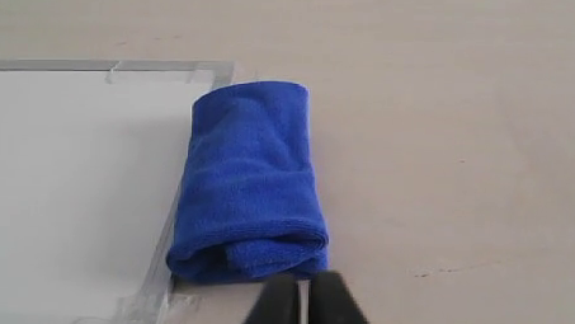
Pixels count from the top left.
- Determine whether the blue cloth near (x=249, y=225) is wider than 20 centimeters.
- nope
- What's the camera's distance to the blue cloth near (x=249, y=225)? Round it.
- It's about 33 centimeters away.
